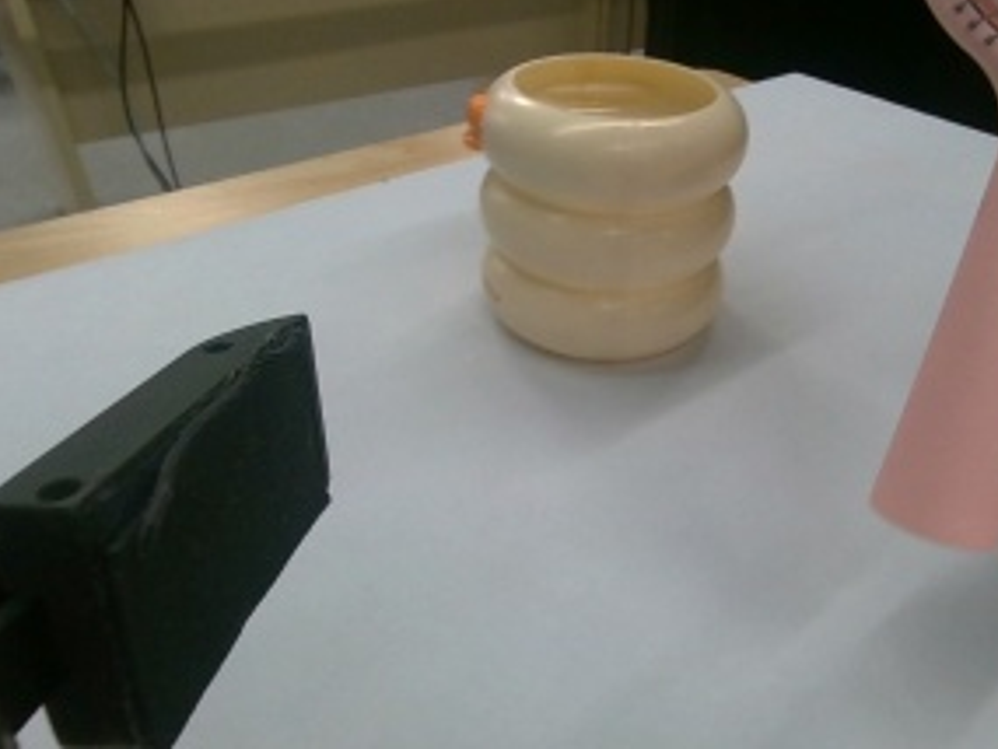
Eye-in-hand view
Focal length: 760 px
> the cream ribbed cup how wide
9.6 cm
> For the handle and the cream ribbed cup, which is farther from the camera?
The cream ribbed cup
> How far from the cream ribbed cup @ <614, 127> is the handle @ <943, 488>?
15.2 cm
